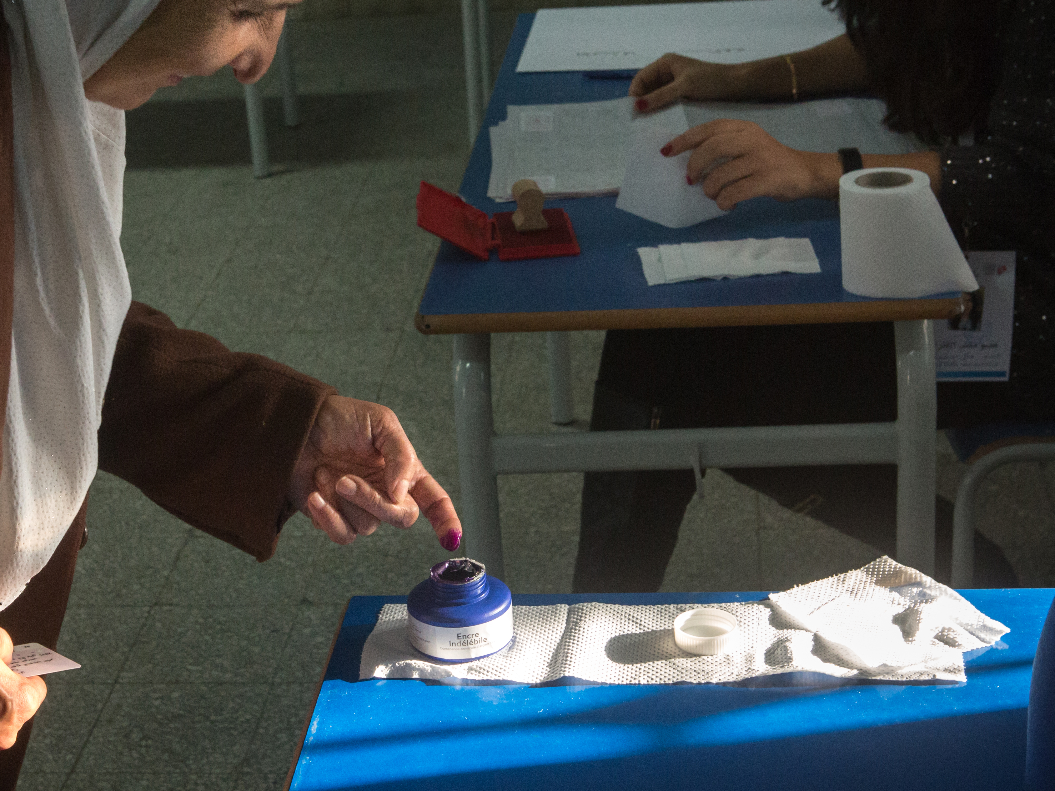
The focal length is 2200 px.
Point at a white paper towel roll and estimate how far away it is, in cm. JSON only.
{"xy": [896, 237], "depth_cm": 198.1}
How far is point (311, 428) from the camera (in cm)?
170.2
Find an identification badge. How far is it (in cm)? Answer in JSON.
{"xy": [981, 324], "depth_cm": 215.8}
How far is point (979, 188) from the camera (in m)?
2.136
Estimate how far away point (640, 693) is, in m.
1.560
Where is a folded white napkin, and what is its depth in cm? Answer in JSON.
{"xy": [765, 637], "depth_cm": 160.3}
